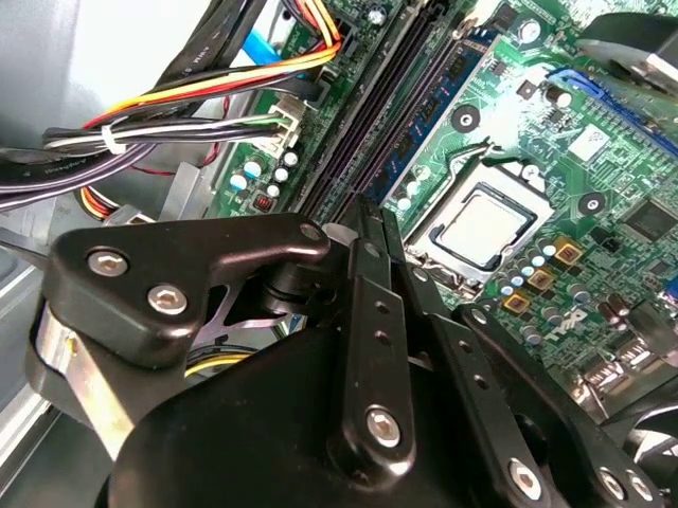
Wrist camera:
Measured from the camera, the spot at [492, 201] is 19.3 centimetres away.
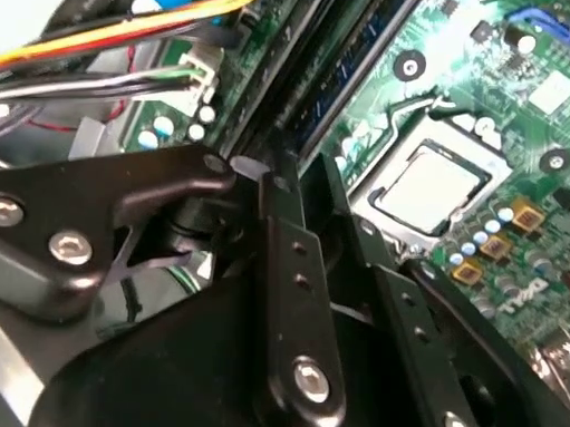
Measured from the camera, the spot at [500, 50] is 15.8 centimetres away.
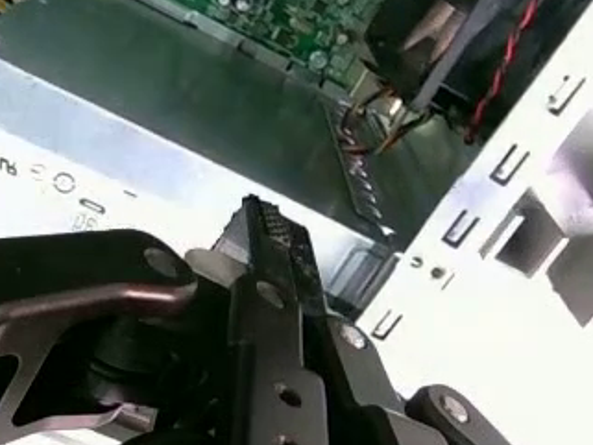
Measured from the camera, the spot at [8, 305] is 8.7 centimetres away.
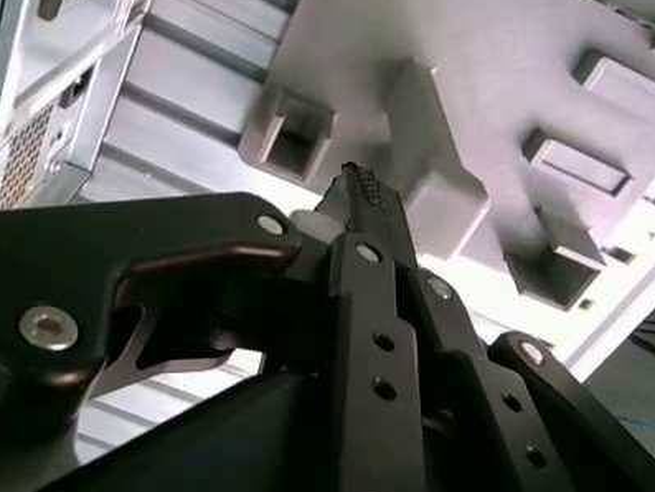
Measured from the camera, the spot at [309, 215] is 14.0 centimetres away.
